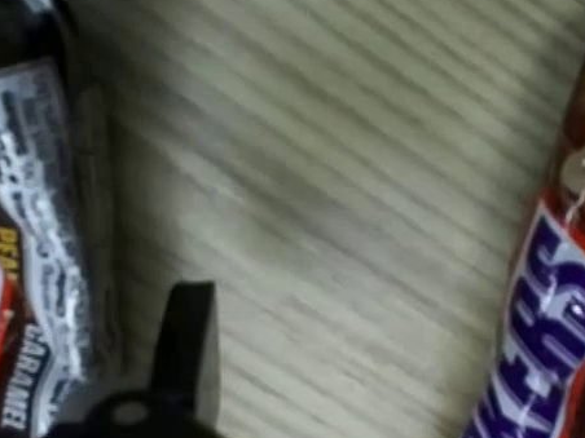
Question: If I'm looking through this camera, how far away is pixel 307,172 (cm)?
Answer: 17.5 cm.

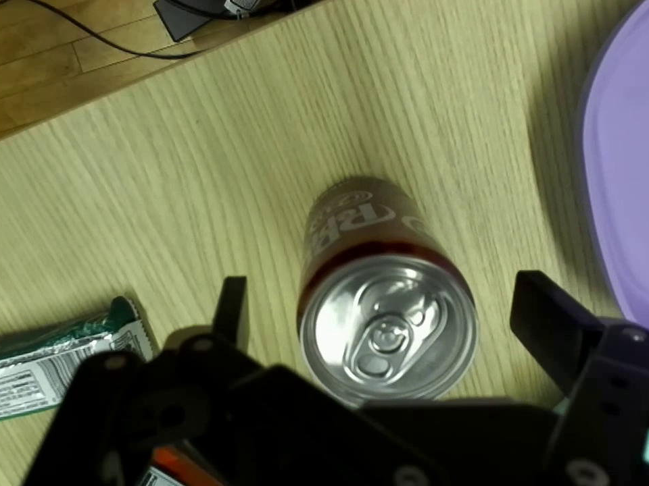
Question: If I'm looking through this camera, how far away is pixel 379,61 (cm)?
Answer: 22.4 cm.

